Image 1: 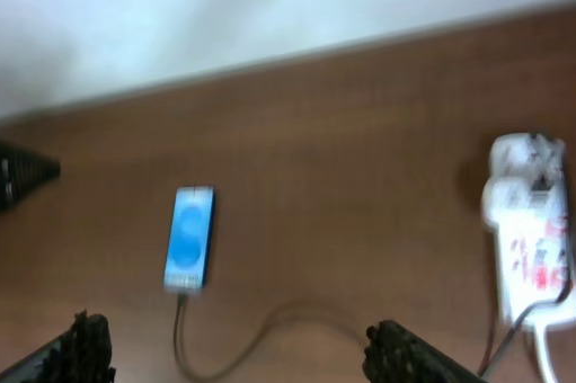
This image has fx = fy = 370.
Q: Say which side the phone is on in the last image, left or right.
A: left
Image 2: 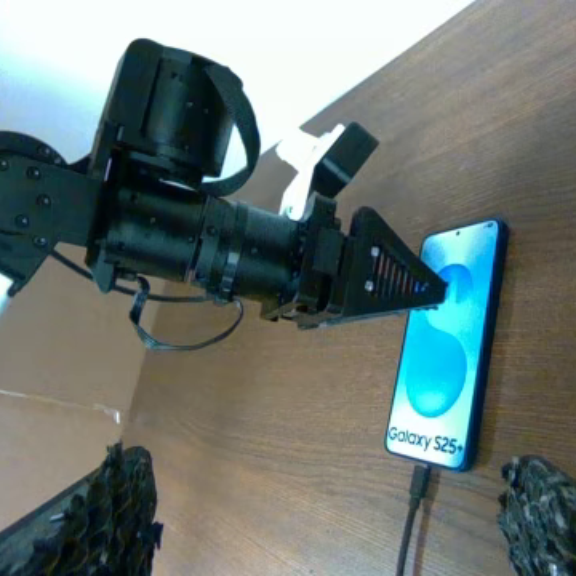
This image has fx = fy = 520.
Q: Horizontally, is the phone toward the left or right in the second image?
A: right
